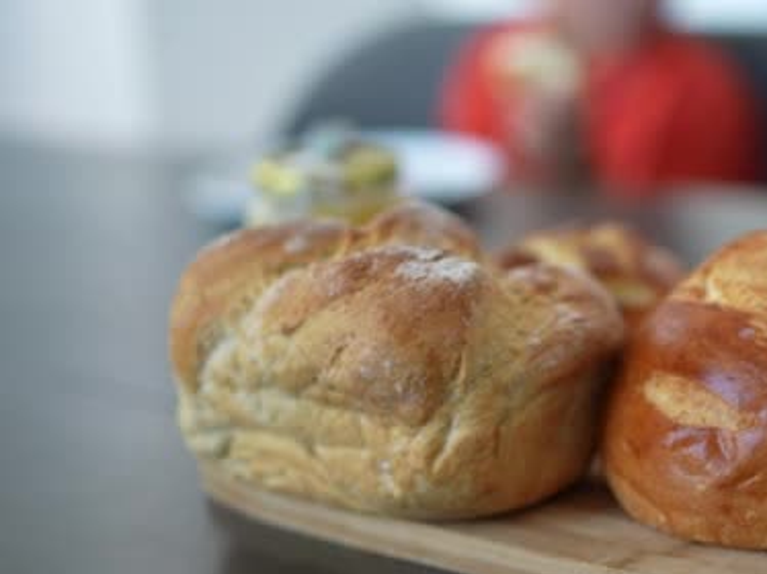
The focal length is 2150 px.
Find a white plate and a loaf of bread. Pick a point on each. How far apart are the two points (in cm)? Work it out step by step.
White plate: at (411, 150), depth ≈ 171.9 cm
Loaf of bread: at (388, 365), depth ≈ 81.5 cm
Gap across the image ≈ 18.4 cm
Depth gap = 171.9 − 81.5 = 90.4 cm
Distance = √(gap across the image² + depth gap²) = √(18.4² + 90.4²) = 92.3 cm
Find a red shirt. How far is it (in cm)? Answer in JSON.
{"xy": [634, 111], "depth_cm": 212.2}
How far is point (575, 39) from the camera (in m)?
2.175
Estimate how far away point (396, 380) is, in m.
0.816
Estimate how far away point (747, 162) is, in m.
2.114
